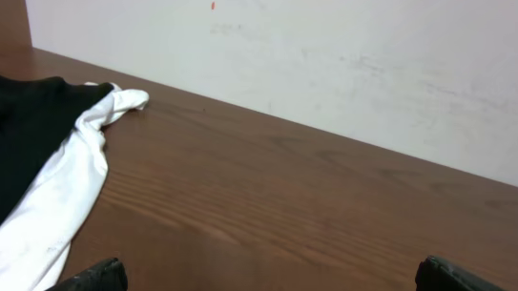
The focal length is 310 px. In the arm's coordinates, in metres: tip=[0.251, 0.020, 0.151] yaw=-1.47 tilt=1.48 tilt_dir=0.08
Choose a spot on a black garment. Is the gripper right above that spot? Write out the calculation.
Black garment: pixel (21, 114)
Going straight down, the gripper lands: below the picture
Gap right in the picture ≈ -0.284 m
Gap up in the picture ≈ 0.291 m
Picture right, in the arm's axes = (cos(yaw), sin(yaw)) = (cos(-1.47), sin(-1.47)) = (0.101, -0.995)
Picture up, in the arm's axes = (-sin(yaw), cos(yaw)) = (0.995, 0.101)
Move = gap right · picture right + gap up · picture up = -0.284 · (0.101, -0.995) + 0.291 · (0.995, 0.101) = (0.261, 0.312) m
New position = tip + move = (0.251, 0.020) + (0.261, 0.312) = (0.512, 0.332) m
Length of the move = √(0.261² + 0.312²) = 0.407 m
Lined up (within 0.02 m)? 0.407 ≥ 0.02, so no
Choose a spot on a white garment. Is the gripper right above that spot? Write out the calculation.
White garment: pixel (15, 267)
Going straight down, the gripper lands: below the picture
Gap right in the picture ≈ -0.161 m
Gap up in the picture ≈ 0.095 m
Picture right, in the arm's axes = (cos(yaw), sin(yaw)) = (cos(-1.47), sin(-1.47)) = (0.101, -0.995)
Picture up, in the arm's axes = (-sin(yaw), cos(yaw)) = (0.995, 0.101)
Move = gap right · picture right + gap up · picture up = -0.161 · (0.101, -0.995) + 0.095 · (0.995, 0.101) = (0.078, 0.170) m
New position = tip + move = (0.251, 0.020) + (0.078, 0.170) = (0.329, 0.190) m
Length of the move = √(0.078² + 0.170²) = 0.187 m
Lined up (within 0.02 m)? 0.187 ≥ 0.02, so no
